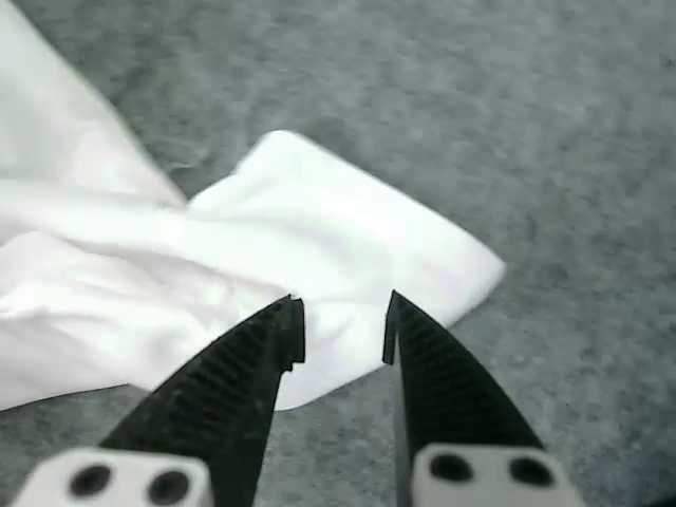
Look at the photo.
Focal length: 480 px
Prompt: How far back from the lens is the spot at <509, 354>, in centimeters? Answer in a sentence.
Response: That's 19.0 cm.

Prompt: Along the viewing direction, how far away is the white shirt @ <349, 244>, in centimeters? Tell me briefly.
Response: Roughly 16.6 cm.

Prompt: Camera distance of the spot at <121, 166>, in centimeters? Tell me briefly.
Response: Depth: 16.8 cm.

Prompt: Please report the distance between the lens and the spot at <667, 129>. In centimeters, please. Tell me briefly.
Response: Approximately 16.7 cm.

